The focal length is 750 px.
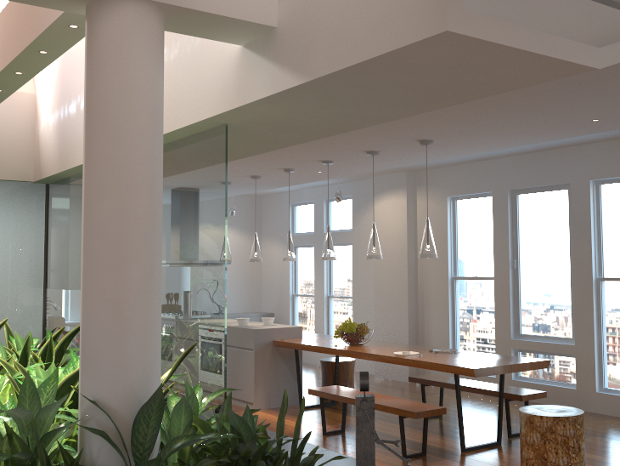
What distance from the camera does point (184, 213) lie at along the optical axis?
4659 millimetres

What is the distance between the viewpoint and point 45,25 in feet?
13.1

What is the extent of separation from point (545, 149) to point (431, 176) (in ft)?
6.16

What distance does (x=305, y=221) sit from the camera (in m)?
12.0

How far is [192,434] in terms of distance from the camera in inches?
127

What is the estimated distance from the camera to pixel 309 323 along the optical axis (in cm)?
1185

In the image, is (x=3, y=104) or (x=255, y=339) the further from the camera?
(x=255, y=339)

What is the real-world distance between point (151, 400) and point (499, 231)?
20.7ft

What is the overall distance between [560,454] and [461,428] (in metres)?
0.87

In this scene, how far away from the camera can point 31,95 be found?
7076mm

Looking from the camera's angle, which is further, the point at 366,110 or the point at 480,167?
the point at 480,167

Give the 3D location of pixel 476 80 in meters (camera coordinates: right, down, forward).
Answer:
(0.73, -0.67, 3.25)

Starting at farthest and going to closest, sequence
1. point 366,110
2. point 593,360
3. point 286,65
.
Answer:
1. point 593,360
2. point 366,110
3. point 286,65

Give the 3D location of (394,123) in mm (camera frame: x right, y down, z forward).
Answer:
(631, -814, 5578)

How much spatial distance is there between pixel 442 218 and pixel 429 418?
9.41ft

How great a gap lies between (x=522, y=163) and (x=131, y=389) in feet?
20.3

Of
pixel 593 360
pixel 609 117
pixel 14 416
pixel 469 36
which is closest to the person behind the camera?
pixel 469 36

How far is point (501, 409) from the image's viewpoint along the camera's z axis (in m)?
6.18

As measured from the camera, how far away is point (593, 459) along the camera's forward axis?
5643mm

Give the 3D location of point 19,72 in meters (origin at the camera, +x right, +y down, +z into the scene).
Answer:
(-1.86, -1.03, 4.88)

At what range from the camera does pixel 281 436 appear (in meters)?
3.47

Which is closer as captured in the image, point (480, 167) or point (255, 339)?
point (255, 339)

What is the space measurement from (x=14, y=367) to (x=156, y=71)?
2494mm
